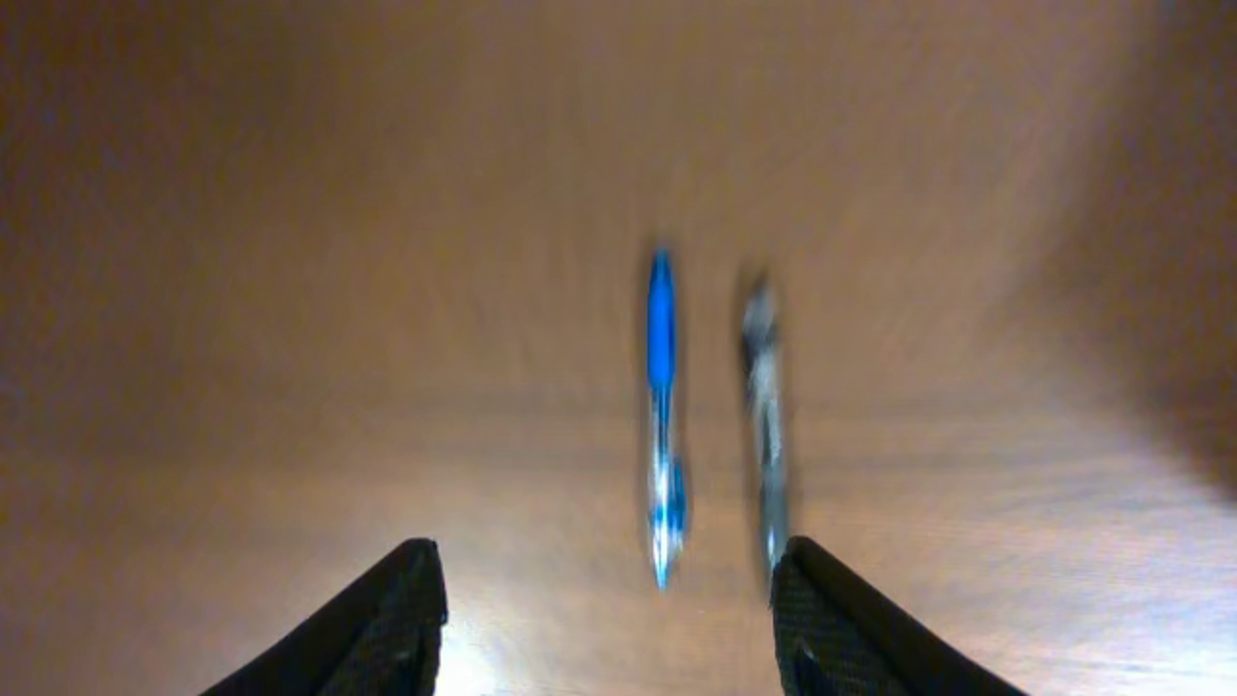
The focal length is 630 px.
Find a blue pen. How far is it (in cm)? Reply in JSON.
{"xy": [667, 493], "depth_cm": 27.2}
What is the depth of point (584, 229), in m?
0.276
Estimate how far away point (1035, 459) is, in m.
0.240
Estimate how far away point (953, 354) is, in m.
0.244
